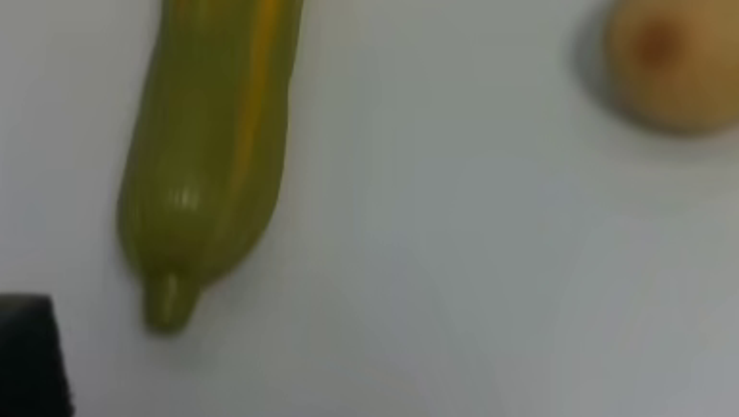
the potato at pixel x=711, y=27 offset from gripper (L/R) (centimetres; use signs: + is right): 5
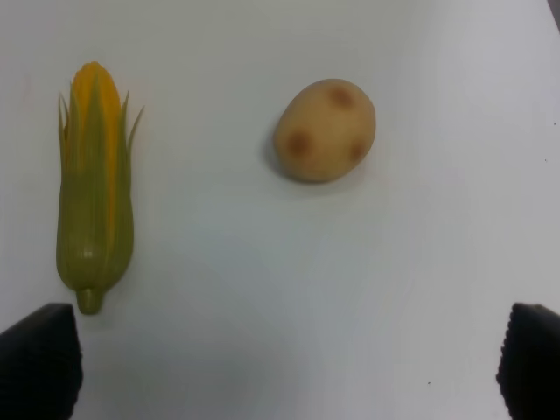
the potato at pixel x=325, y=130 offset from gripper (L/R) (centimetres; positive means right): 3
